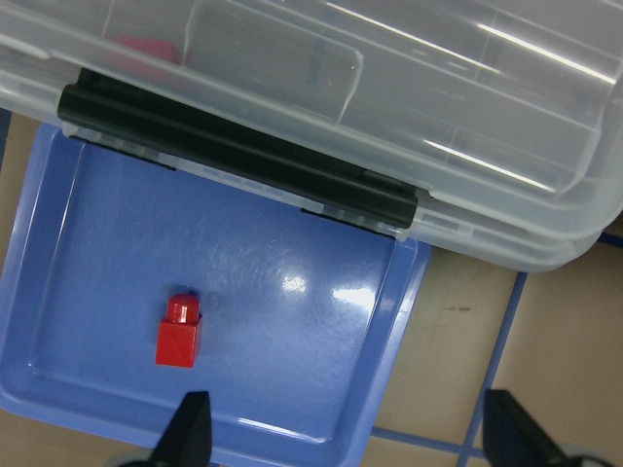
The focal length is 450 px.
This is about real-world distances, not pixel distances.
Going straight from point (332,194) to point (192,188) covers 203 mm.
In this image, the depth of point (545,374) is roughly 441 mm.
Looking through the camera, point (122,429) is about 390 mm away.
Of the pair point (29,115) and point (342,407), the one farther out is point (342,407).
